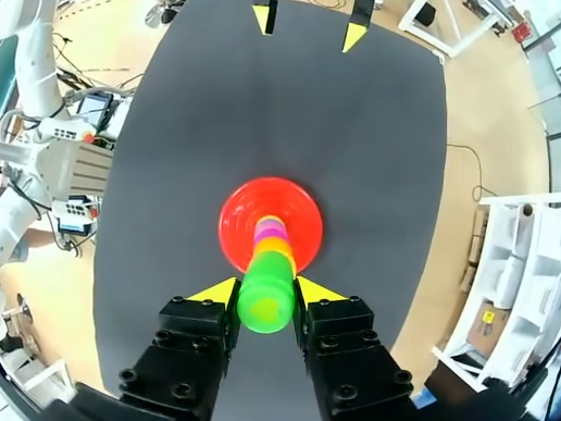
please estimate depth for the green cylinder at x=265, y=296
About 9.8 centimeters
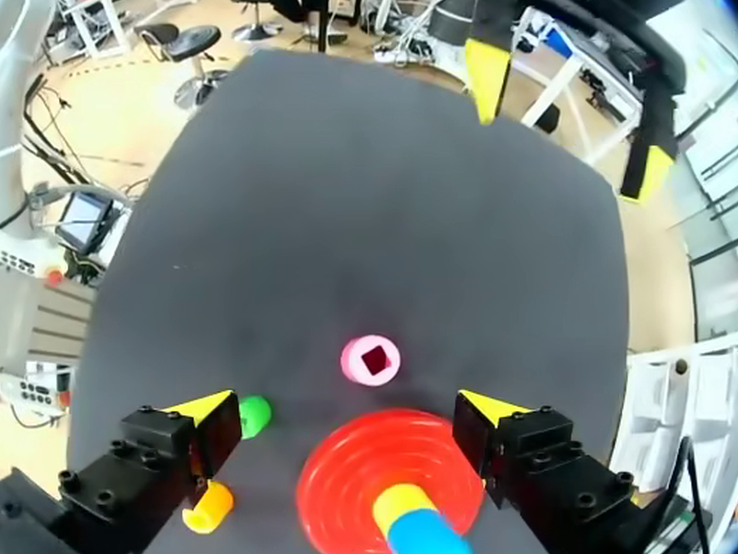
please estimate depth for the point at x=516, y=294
About 28.8 centimeters
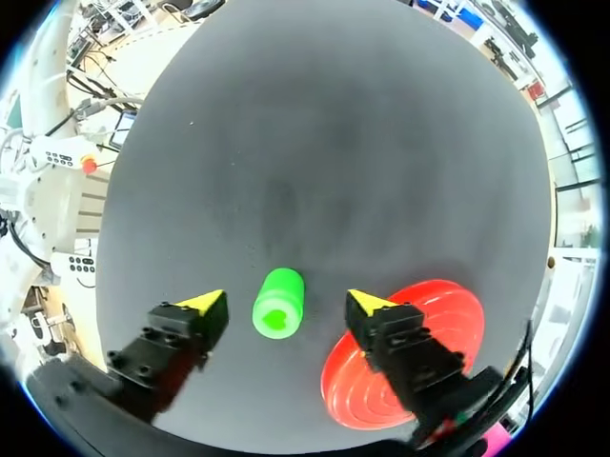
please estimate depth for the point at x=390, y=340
About 5.8 centimeters
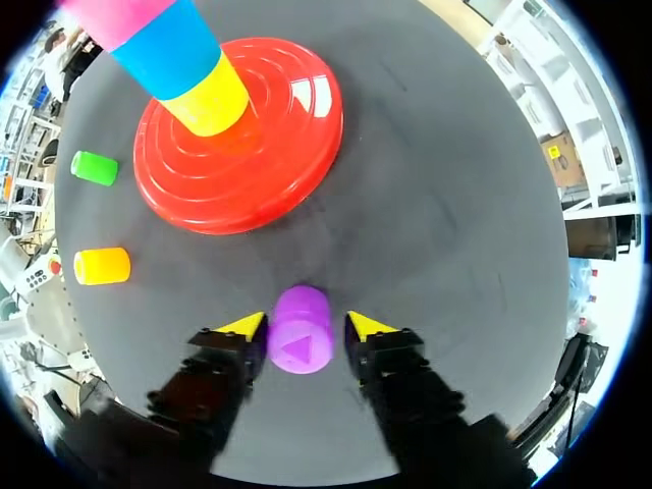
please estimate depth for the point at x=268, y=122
About 11.6 centimeters
